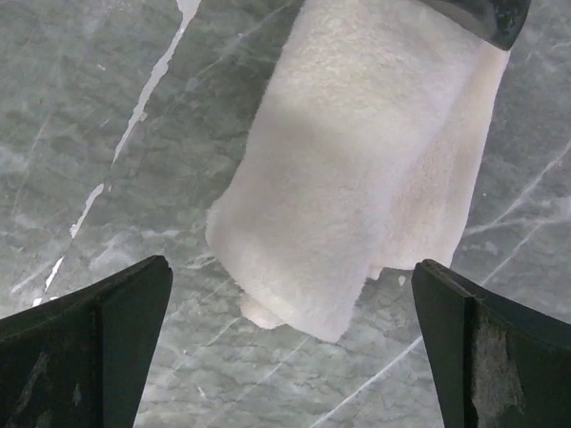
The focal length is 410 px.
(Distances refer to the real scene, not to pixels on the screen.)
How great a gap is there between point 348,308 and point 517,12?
0.13m

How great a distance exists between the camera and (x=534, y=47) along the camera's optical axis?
21.7cm

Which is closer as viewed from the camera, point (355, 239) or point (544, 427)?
point (544, 427)

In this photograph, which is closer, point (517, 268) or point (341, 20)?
point (341, 20)

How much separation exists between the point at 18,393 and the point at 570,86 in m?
0.27

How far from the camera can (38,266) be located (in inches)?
8.29

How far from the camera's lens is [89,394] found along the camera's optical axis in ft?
0.32

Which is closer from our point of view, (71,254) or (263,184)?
(263,184)

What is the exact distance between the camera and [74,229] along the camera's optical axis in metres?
0.21

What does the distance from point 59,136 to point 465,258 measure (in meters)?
0.22

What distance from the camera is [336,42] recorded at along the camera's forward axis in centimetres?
15.3

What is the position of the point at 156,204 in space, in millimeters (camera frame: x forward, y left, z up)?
(212, 64, 5)

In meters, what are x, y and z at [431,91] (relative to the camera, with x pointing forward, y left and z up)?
(0.153, -0.055, 0.046)

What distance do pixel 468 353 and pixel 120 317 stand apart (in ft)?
0.29

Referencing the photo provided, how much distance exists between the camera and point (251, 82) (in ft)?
0.69

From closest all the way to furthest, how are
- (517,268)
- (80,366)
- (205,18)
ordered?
(80,366)
(205,18)
(517,268)

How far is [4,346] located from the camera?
0.07m

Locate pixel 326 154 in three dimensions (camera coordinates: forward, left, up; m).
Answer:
(0.158, -0.016, 0.023)

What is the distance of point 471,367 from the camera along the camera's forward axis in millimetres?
94

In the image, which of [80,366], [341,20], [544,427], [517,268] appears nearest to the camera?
[544,427]

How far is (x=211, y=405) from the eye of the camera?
0.729ft

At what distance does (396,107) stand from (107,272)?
0.16m

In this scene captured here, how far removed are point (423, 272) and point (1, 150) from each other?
202mm
